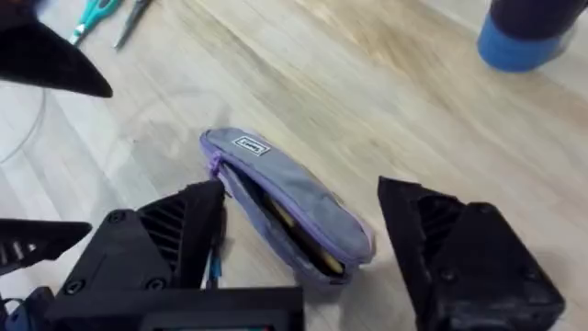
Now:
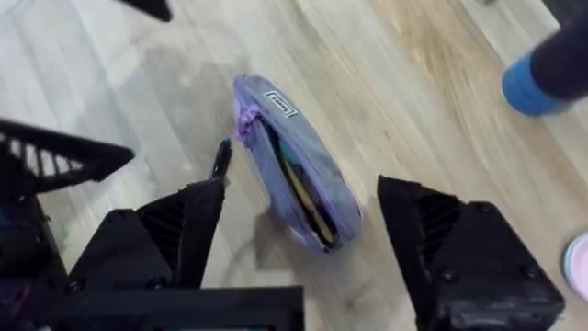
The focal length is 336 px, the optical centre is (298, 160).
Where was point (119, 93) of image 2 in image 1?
[117, 185]
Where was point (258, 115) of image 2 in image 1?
[222, 159]
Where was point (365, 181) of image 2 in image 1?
[365, 199]
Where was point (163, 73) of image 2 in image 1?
[151, 154]
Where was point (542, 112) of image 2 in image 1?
[535, 62]
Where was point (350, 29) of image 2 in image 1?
[308, 57]
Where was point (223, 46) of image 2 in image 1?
[198, 113]
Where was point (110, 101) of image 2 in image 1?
[110, 195]
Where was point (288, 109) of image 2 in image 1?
[259, 148]
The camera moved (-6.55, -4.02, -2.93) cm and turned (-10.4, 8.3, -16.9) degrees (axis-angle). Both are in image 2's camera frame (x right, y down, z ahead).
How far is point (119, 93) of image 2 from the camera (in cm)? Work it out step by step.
Match in image 1: (117, 185)
Lens distortion: small
Corrected for the turn = (117, 185) rotated by (10.4, -8.3, 16.9) degrees = (55, 56)
Shift in x = 55 − 119 = -64 px
Pixels from centre = 55 − 298 = -243 px
Depth = (focal length × move right − pixels from centre × move ahead) ÷ shift = (336 × (-6.55) − (-243) × (-2.93)) ÷ (-64) = (-2200.8 − 711.99) ÷ (-64) = -2912.79 ÷ (-64) = 45.5 cm
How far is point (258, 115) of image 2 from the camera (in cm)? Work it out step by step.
Match in image 1: (222, 159)
Lens distortion: small
Corrected for the turn = (222, 159) rotated by (10.4, -8.3, 16.9) degrees = (180, 65)
Shift in x = 180 − 258 = -78 px
Pixels from centre = 180 − 298 = -118 px
Depth = (focal length × move right − pixels from centre × move ahead) ÷ shift = (336 × (-6.55) − (-118) × (-2.93)) ÷ (-78) = (-2200.8 − 345.74) ÷ (-78) = -2546.54 ÷ (-78) = 32.6 cm
